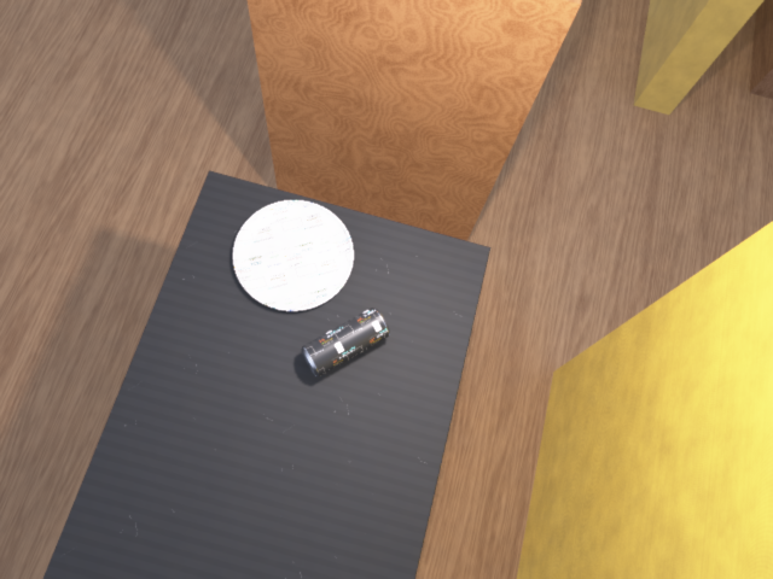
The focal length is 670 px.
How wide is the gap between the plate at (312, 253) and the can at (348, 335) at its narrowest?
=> 0.051 metres.
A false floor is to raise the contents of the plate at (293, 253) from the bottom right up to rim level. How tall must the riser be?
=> 0.012 metres.
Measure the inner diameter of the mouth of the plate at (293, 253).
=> 0.190 metres.
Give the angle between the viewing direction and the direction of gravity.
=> 20°.
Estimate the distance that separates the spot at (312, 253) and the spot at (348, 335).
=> 0.174 metres.
